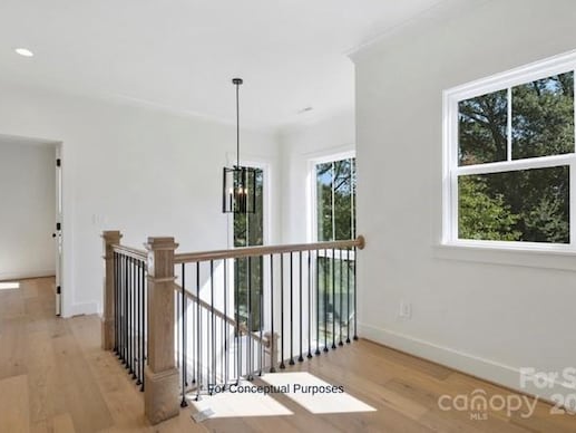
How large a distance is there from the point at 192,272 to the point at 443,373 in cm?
346

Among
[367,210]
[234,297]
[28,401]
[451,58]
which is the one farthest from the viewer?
[234,297]

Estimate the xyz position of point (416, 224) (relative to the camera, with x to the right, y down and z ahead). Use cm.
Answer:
(102, 7, 276)

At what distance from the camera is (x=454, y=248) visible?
8.31 ft

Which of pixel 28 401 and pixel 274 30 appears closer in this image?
pixel 28 401

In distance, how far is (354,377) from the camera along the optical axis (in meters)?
2.42

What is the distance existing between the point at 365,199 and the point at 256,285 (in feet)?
10.9

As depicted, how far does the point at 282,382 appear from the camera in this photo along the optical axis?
2353 mm

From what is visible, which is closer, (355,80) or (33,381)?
(33,381)

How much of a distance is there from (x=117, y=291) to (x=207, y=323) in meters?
1.90

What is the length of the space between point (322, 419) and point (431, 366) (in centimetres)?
108

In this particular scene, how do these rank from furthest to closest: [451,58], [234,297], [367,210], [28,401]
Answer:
[234,297], [367,210], [451,58], [28,401]

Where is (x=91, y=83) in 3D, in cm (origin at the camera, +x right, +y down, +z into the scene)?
(-213, -144, 367)

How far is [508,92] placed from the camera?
2.38 m

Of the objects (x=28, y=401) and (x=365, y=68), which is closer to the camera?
(x=28, y=401)

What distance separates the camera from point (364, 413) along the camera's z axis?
200cm

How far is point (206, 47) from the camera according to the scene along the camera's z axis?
9.77ft

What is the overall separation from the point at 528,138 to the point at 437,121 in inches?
23.5

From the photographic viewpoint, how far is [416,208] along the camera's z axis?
9.05ft

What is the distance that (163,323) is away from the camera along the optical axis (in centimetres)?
194

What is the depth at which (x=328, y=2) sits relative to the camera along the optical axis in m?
2.43

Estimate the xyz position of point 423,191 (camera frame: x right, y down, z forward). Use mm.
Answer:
(1056, -195, 2707)

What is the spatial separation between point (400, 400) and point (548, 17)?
2473mm
